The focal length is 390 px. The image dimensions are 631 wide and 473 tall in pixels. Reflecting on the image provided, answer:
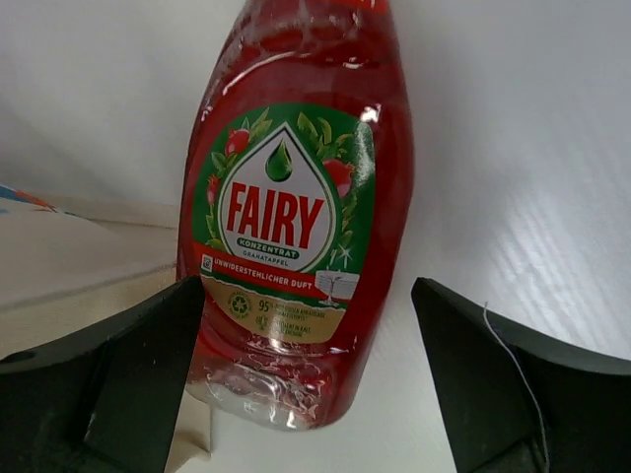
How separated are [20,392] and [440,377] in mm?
110

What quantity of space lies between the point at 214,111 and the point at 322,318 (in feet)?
0.28

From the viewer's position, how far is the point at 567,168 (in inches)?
5.67

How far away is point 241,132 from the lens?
136 mm

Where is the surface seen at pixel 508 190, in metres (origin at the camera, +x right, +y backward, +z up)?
(0.076, -0.152, 0.020)

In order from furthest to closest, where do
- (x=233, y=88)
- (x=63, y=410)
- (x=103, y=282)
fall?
(x=103, y=282)
(x=233, y=88)
(x=63, y=410)

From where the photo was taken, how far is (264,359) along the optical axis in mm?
148

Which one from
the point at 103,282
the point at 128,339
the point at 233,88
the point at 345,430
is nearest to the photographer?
the point at 128,339

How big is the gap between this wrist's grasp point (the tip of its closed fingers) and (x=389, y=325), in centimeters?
5.0

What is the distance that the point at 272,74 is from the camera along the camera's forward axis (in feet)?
0.41

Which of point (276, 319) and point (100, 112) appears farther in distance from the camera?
point (100, 112)

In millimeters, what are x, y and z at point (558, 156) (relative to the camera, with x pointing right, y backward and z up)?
(91, -144, 32)

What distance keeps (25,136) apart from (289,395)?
215 millimetres

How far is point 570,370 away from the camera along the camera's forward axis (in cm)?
6.2

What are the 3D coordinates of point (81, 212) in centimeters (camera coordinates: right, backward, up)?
(-13.7, -22.2, 1.6)

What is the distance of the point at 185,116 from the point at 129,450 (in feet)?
0.49

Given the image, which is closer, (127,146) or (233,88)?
(233,88)

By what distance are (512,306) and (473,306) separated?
6.1cm

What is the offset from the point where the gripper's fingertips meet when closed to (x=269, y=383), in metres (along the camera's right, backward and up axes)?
(-0.017, -0.001, -0.037)

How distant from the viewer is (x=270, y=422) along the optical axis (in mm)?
153

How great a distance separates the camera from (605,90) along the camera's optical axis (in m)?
0.14

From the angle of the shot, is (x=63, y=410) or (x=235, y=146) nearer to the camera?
(x=63, y=410)

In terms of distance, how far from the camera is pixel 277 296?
141 millimetres

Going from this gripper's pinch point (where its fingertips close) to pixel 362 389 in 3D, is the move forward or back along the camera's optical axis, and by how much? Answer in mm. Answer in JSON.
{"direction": "forward", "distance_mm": 40}

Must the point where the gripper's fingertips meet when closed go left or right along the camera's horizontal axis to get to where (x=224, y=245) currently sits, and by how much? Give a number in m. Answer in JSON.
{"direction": "left", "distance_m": 0.033}

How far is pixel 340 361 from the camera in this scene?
14.7cm

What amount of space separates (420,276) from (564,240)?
57 millimetres
